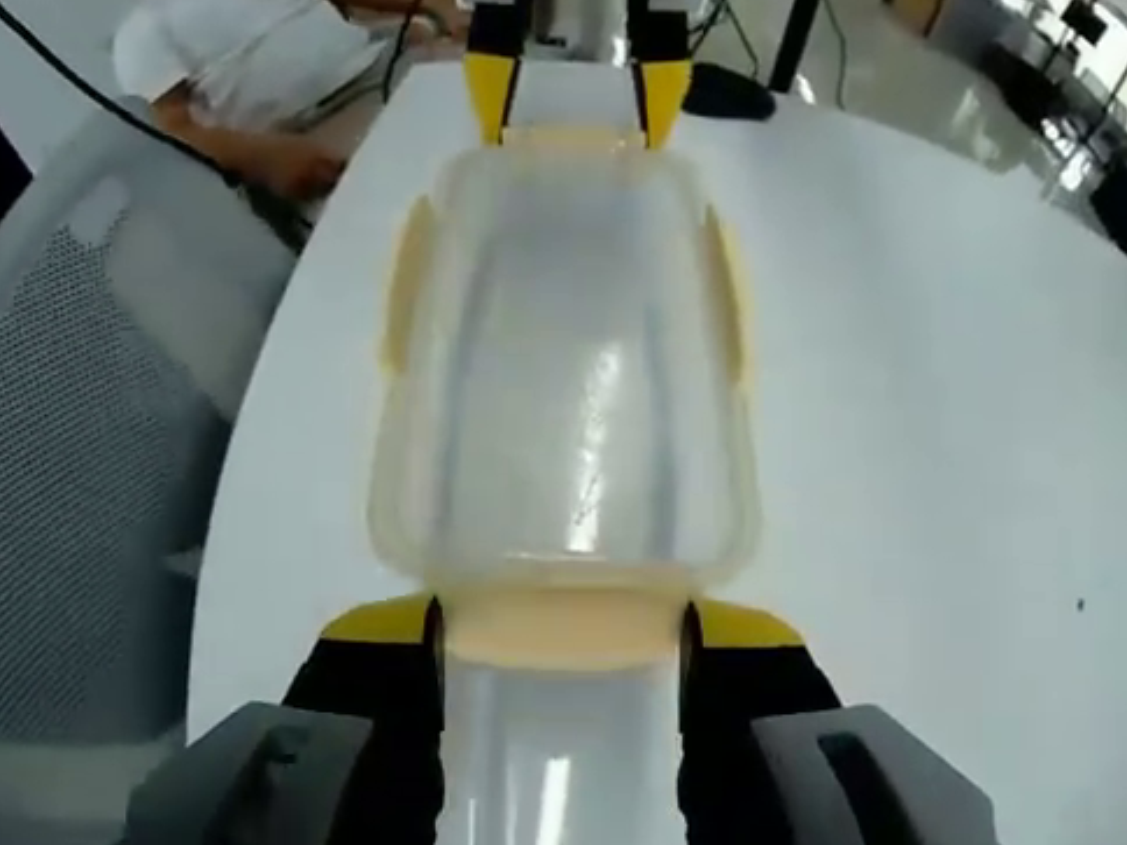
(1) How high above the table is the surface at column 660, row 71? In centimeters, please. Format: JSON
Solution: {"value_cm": 13.4}
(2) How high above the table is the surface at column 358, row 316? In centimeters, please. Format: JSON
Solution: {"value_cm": 0.0}
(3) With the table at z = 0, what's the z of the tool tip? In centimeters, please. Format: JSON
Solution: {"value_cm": 8.8}
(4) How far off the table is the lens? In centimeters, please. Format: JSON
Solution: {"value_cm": 22.7}
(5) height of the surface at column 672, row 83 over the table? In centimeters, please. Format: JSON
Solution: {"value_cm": 12.9}
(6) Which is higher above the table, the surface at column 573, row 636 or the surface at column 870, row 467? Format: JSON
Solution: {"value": "surface at column 573, row 636"}
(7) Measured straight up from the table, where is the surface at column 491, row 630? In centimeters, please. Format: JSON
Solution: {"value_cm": 10.1}
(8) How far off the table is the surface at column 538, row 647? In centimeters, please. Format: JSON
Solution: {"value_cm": 9.9}
